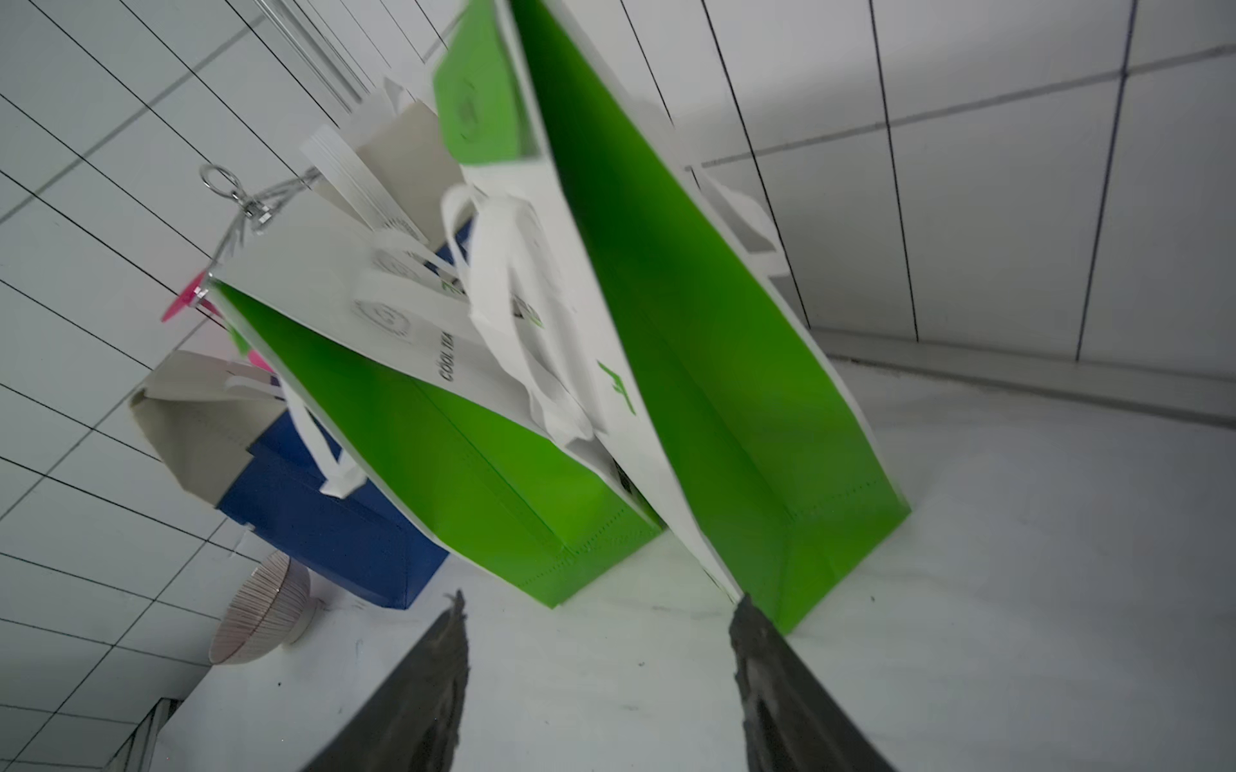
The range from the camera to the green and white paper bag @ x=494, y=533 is 10.2 inches.
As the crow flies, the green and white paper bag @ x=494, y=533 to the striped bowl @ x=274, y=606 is 14.2 inches.
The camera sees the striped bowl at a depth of 17.7 inches.
